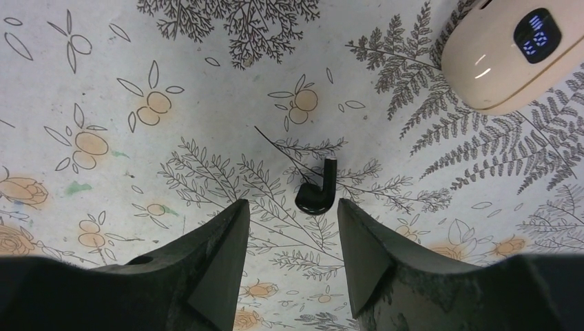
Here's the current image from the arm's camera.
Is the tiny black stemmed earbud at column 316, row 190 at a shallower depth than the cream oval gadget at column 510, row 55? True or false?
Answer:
False.
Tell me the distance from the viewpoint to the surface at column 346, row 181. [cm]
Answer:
The depth is 15.5 centimeters.
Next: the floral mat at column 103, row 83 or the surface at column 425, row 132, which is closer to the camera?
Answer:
The floral mat at column 103, row 83 is closer.
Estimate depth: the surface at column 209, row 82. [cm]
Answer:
Roughly 11.9 centimeters.
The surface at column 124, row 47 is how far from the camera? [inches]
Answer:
4.3 inches, roughly.
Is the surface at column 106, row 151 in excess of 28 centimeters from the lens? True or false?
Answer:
False.
